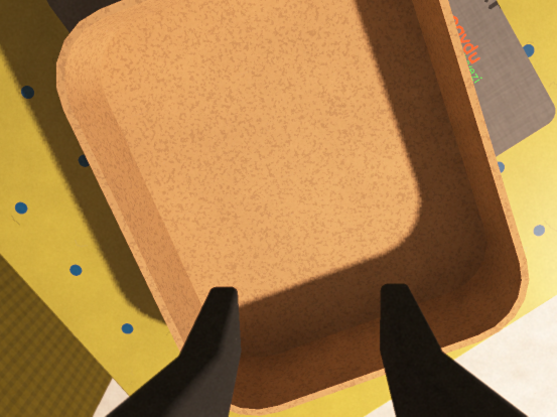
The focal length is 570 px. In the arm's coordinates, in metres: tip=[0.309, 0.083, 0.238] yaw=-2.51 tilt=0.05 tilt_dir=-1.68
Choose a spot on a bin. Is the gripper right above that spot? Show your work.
Bin: pixel (299, 155)
Where the gripper would land: (294, 145)
Error right in the image ≈ 0.004 m
Error up in the image ≈ -0.007 m
Image right, in the arm's axes = (cos(yaw), sin(yaw)) = (cos(-2.51), sin(-2.51)) = (-0.807, -0.590)
Image up, in the arm's axes = (-sin(yaw), cos(yaw)) = (0.590, -0.807)
Move = error right × image right + error up × image up = 0.004 × (-0.807, -0.590) + (-0.007) × (0.590, -0.807) = (-0.007, 0.003) m
Goal = tip + move = (0.309, 0.083) + (-0.007, 0.003) = (0.302, 0.086) m
Length of the move = √((-0.007)² + 0.003²) = 0.008 m
Lined up (within 0.02 m)? 0.008 < 0.02, so yes
